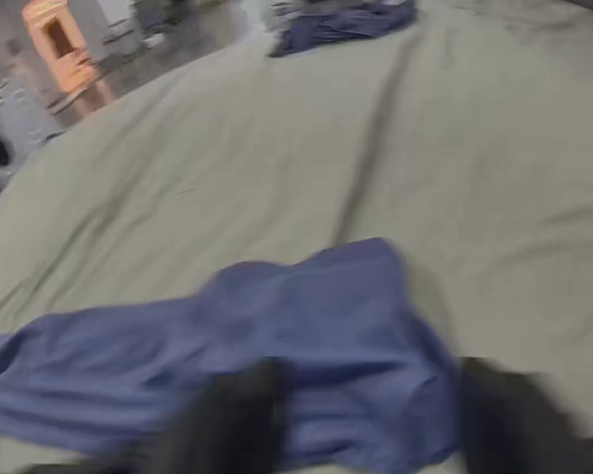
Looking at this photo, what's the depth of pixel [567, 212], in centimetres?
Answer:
About 24.1 centimetres
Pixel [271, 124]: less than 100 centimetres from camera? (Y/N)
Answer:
Y
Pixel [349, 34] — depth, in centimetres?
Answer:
About 67.7 centimetres
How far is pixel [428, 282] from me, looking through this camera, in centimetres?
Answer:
About 25.5 centimetres
